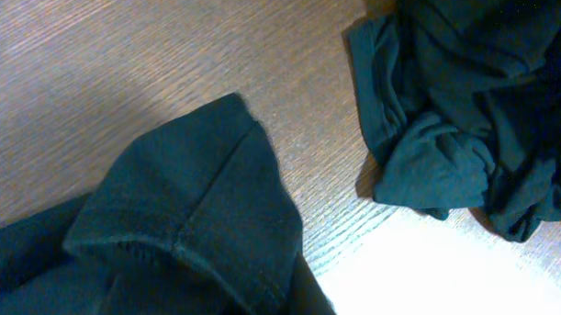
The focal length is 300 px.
Point (533, 13) appears at a camera distance of 8.3 in.
Along the camera's viewing axis, point (48, 111) is 8.4 in out.
The camera is separated from point (5, 122) by 8.2 in.
Seen from the camera, point (504, 64) lies at a depth of 8.2 in.
The actual distance between point (533, 13) and point (388, 269) is close to 8.4 in.
The camera is separated from point (388, 269) by 9.2 in.
Point (419, 242) appears at a camera distance of 9.5 in.
Point (331, 286) and point (5, 122) sit about 10.4 in from each other.
